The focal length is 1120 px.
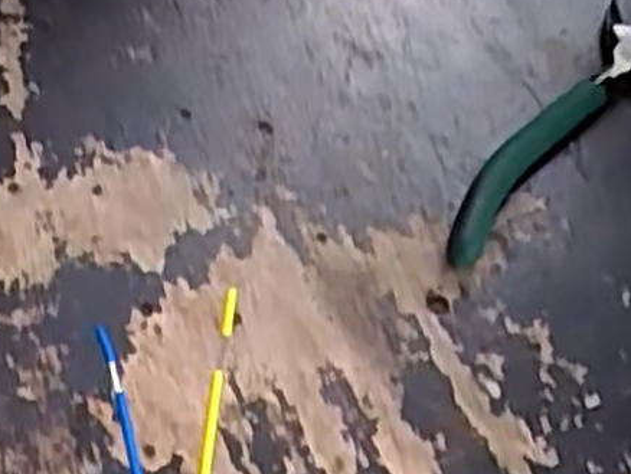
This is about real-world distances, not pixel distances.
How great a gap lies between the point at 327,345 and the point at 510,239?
79mm

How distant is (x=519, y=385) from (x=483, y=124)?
0.109 metres

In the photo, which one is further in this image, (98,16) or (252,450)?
(98,16)

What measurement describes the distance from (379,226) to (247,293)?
54 millimetres

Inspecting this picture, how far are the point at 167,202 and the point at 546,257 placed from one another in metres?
0.129

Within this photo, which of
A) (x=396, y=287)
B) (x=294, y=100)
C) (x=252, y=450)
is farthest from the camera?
(x=294, y=100)

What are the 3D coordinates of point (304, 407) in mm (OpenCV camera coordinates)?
(-3, 51, 339)

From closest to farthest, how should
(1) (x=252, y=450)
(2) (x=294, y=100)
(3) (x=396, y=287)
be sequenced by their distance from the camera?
(1) (x=252, y=450) < (3) (x=396, y=287) < (2) (x=294, y=100)

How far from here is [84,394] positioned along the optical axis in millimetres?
330

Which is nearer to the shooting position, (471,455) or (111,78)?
(471,455)

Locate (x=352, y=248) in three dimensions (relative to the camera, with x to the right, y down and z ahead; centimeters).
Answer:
(1.2, 0.4, 37.8)

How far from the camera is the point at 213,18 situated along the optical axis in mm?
430

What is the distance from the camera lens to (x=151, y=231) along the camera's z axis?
0.371 meters

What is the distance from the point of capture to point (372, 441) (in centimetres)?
33.6

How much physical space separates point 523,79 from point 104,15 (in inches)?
6.25

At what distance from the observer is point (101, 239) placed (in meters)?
0.363

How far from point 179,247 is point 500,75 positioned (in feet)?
0.478

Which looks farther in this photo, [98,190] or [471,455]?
[98,190]

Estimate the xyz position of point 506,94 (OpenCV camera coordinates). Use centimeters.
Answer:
(6.9, -5.2, 43.1)

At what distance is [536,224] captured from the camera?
1.297 feet

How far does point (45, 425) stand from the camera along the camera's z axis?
323 mm

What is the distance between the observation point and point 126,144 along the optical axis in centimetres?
39.5

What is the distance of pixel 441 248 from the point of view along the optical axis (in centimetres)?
38.6
